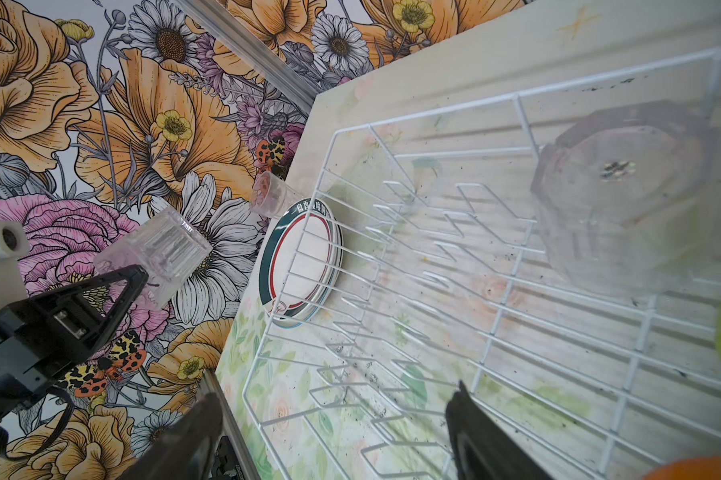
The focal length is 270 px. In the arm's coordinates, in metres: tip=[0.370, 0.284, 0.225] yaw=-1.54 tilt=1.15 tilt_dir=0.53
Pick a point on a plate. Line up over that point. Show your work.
Plate: at (315, 295)
Where the gripper would land: (515, 401)
Offset right in the image ≈ -0.206 m
Offset up in the image ≈ 0.126 m
Image right, in the arm's axes = (cos(yaw), sin(yaw)) = (cos(-1.54), sin(-1.54)) = (0.031, -1.000)
Image up, in the arm's axes = (-sin(yaw), cos(yaw)) = (1.000, 0.031)
Move = offset right × image right + offset up × image up = -0.206 × (0.031, -1.000) + 0.126 × (1.000, 0.031) = (0.120, 0.210) m
Target = tip + move = (0.370, 0.284) + (0.120, 0.210) = (0.490, 0.494) m
Length of the move = √(0.120² + 0.210²) = 0.242 m
Lined up already (within 0.02 m)? 0.242 ≥ 0.02, so no
